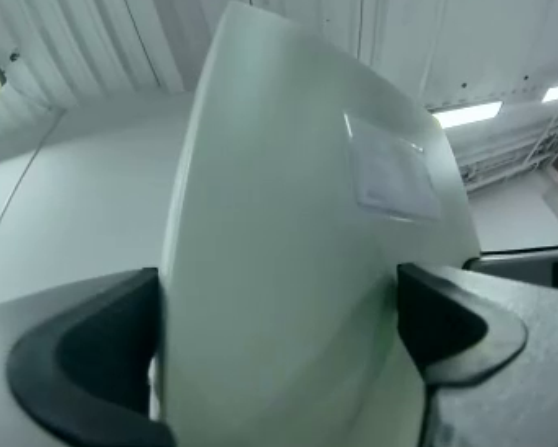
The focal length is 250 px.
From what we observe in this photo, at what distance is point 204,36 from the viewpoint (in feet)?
3.900

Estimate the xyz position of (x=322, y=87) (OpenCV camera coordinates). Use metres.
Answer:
(0.026, -0.078, 0.127)

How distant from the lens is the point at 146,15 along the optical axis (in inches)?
34.68

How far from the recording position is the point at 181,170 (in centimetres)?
9.7

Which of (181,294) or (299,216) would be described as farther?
(299,216)

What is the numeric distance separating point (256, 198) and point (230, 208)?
12mm

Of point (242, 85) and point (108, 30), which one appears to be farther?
point (108, 30)

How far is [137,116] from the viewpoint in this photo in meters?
1.235

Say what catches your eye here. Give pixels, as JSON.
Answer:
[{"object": "box", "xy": [287, 294]}]

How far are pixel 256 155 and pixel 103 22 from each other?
1757 mm

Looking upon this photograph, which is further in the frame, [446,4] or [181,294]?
[446,4]

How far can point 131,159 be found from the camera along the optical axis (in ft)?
3.488

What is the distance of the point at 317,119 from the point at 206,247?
85 mm

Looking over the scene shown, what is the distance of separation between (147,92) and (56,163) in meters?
0.729

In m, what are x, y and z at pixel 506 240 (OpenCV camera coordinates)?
(4.077, 0.568, 3.620)

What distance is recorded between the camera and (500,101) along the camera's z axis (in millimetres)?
1591

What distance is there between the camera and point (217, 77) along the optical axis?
103 mm

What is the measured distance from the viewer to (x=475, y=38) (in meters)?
1.412
